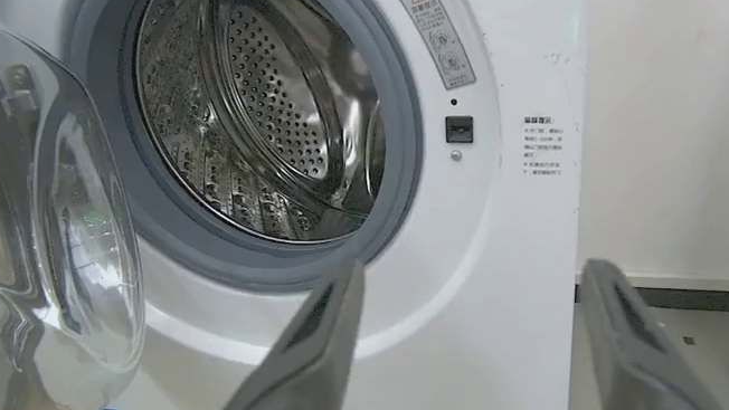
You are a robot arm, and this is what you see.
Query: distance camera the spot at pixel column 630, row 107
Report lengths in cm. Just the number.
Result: 83.1
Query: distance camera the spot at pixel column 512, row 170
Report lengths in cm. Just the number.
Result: 42.4
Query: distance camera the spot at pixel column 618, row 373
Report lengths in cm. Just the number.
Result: 7.9
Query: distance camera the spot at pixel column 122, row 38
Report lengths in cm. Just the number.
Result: 56.9
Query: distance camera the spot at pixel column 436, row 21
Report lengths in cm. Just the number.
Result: 42.1
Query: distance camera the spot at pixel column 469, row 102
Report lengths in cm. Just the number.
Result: 43.5
